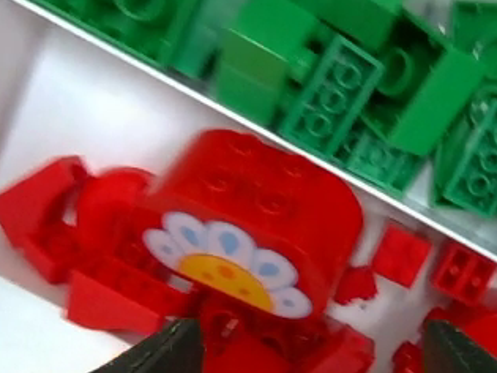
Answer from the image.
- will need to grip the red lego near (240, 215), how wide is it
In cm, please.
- 5.6 cm
